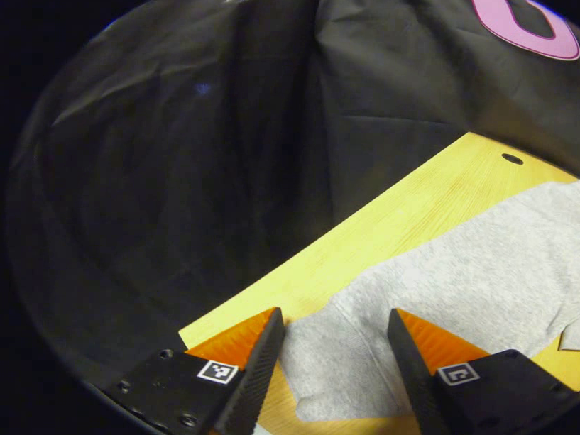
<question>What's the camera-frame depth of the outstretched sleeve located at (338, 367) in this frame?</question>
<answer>roughly 4.1 inches</answer>
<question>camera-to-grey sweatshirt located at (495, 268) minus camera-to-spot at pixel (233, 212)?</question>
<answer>roughly -12.6 inches</answer>
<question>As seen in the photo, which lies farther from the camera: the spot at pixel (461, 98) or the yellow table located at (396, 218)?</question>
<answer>the spot at pixel (461, 98)</answer>
